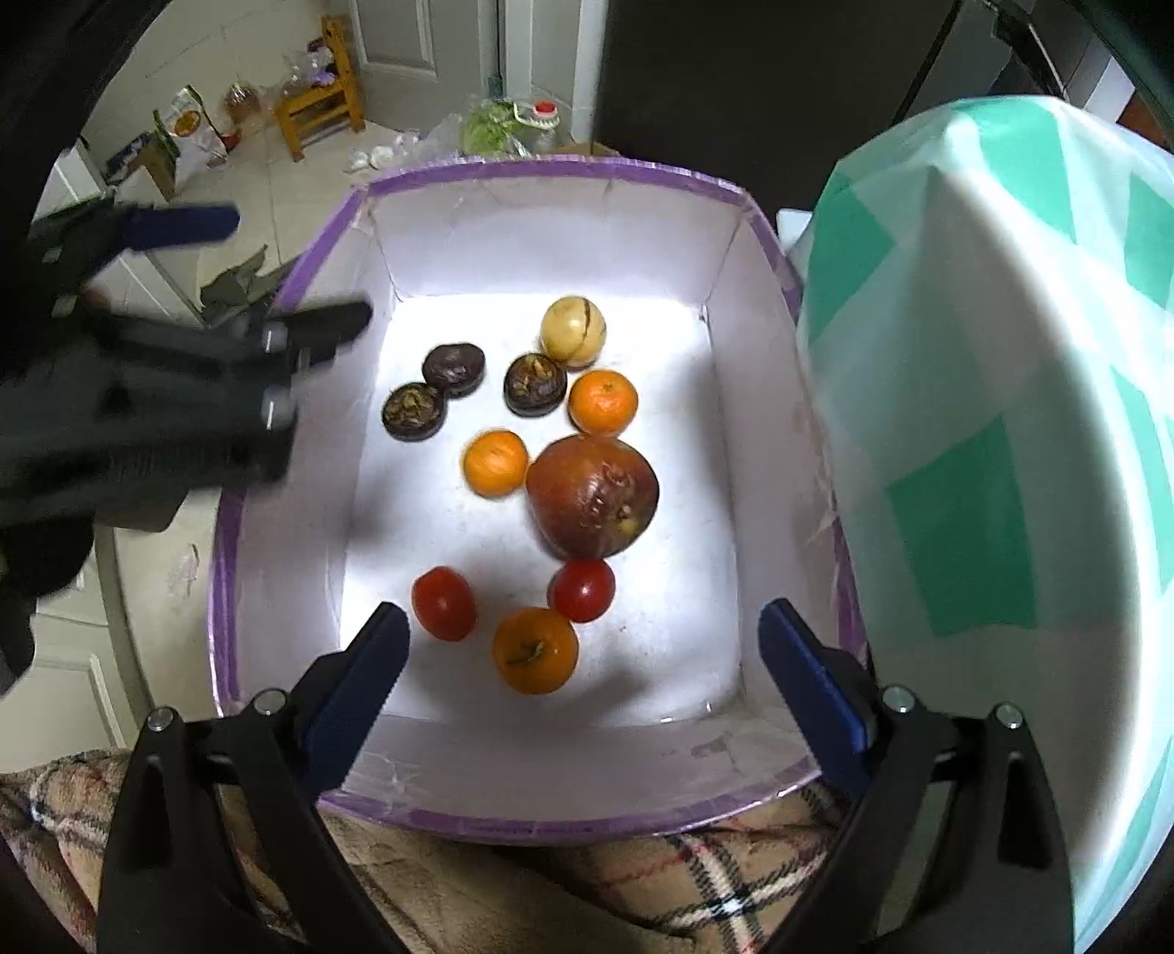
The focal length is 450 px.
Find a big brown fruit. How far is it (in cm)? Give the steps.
Pixel: (593, 496)
Endpoints: (533, 519), (653, 471)
Size in pixels = √((653 − 533)² + (519 − 471)²) = 129 px
True size ≈ 6.3 cm
Distance = focal length × true size / size in pixels = 450 × 6.3 / 129 = 22.0 cm
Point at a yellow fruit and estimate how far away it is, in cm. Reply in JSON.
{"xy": [573, 331], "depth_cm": 25.5}
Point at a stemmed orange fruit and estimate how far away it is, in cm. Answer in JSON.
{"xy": [534, 650], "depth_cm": 21.4}
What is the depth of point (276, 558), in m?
0.172
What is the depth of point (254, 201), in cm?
94.9
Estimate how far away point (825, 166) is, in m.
0.404
